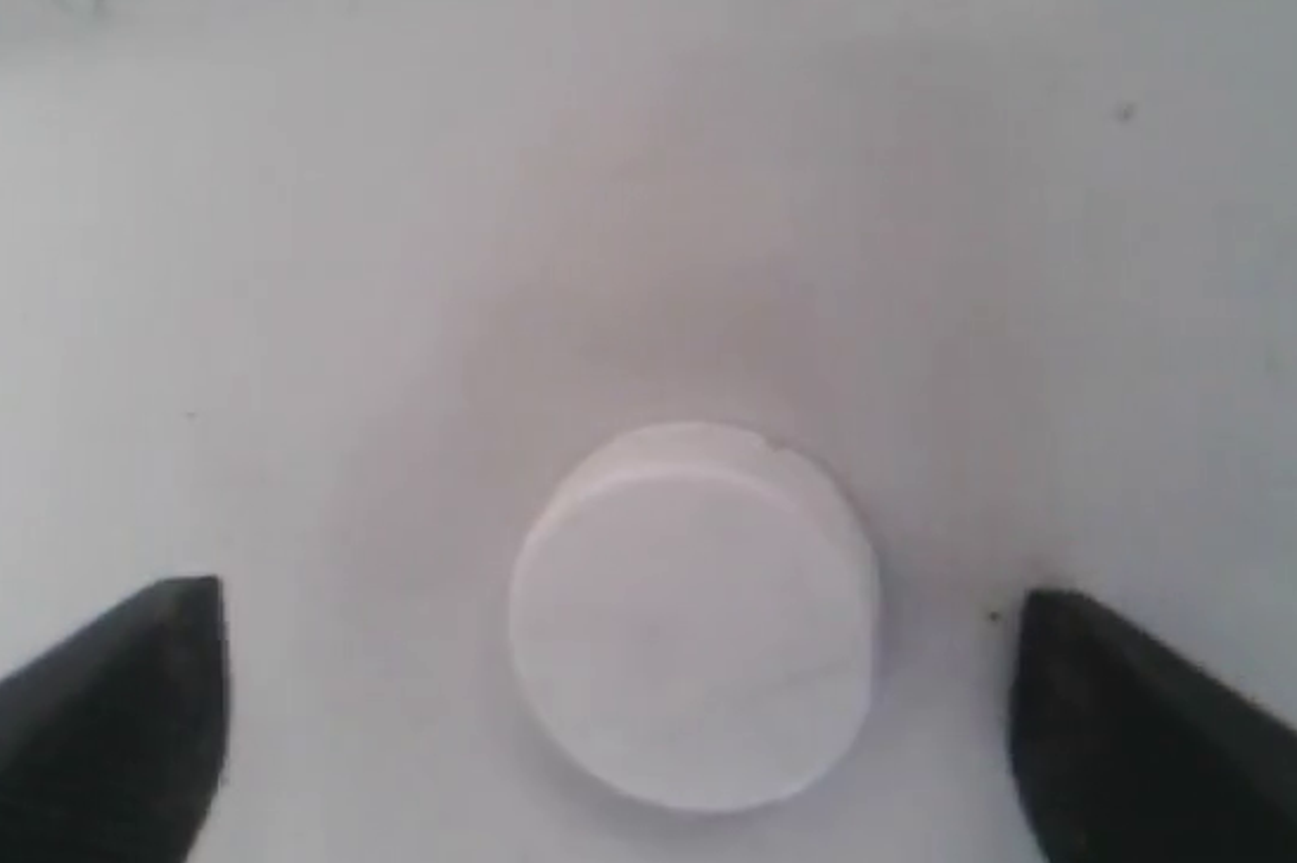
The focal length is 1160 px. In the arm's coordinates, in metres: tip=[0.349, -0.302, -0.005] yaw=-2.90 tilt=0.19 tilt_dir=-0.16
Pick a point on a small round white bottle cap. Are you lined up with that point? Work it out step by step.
Small round white bottle cap: at (695, 615)
Where the gripper would land: (646, 647)
Error right in the picture ≈ 0.005 m
Error up in the picture ≈ 0.005 m
Picture right, in the arm's axes = (cos(yaw), sin(yaw)) = (cos(-2.90), sin(-2.90)) = (-0.971, -0.239)
Picture up, in the arm's axes = (-sin(yaw), cos(yaw)) = (0.239, -0.971)
Move = error right × picture right + error up × picture up = 0.005 × (-0.971, -0.239) + 0.005 × (0.239, -0.971) = (-0.004, -0.006) m
Goal = tip + move = (0.349, -0.302) + (-0.004, -0.006) = (0.345, -0.308) m
Length of the move = √((-0.004)² + (-0.006)²) = 0.007 m
Lined up (within 0.02 m)? 0.007 < 0.02, so yes
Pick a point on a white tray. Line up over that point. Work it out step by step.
White tray: at (631, 129)
Where the gripper would land: (646, 647)
Error right in the picture ≈ -0.004 m
Error up in the picture ≈ 0.054 m
Picture right, in the arm's axes = (cos(yaw), sin(yaw)) = (cos(-2.90), sin(-2.90)) = (-0.971, -0.239)
Picture up, in the arm's axes = (-sin(yaw), cos(yaw)) = (0.239, -0.971)
Move = error right × picture right + error up × picture up = -0.004 × (-0.971, -0.239) + 0.054 × (0.239, -0.971) = (0.017, -0.051) m
Goal = tip + move = (0.349, -0.302) + (0.017, -0.051) = (0.366, -0.353) m
Length of the move = √(0.017² + (-0.051)²) = 0.054 m
Lined up to begin with (within 0.02 m)? 0.054 ≥ 0.02, so no
